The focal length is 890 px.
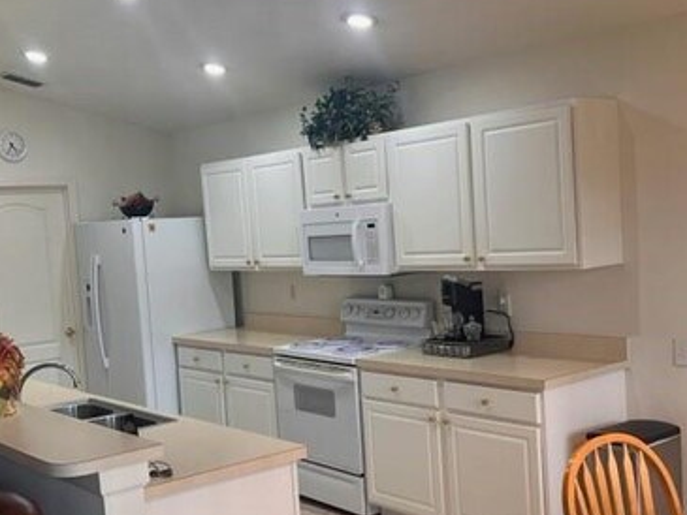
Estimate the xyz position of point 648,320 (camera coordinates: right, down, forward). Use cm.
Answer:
(134, 28, 396)

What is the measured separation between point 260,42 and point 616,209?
1941 millimetres

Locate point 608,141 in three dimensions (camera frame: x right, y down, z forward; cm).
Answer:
(115, -50, 394)

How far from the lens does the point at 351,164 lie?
480cm

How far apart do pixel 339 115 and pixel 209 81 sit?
1.05 meters

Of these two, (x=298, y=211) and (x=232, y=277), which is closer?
(x=298, y=211)

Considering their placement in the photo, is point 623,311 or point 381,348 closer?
point 623,311

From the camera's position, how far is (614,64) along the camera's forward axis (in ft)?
13.1

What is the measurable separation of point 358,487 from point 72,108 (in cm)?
348

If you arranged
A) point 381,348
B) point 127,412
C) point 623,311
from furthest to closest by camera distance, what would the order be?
point 381,348, point 623,311, point 127,412

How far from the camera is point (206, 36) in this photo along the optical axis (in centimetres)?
457

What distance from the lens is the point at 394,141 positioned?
4.54 metres

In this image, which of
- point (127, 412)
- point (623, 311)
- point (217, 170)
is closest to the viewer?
point (127, 412)

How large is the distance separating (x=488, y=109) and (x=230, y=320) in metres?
2.58

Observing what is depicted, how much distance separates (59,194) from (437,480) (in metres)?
3.61

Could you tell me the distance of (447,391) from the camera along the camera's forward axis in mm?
4092

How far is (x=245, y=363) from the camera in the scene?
5.28 m

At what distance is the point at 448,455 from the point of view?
410 cm

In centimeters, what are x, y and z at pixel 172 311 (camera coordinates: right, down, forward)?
(-113, 35, 584)

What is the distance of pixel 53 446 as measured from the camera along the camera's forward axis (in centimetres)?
241

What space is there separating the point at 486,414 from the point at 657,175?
126cm

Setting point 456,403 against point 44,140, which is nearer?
point 456,403

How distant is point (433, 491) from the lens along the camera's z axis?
4187 mm
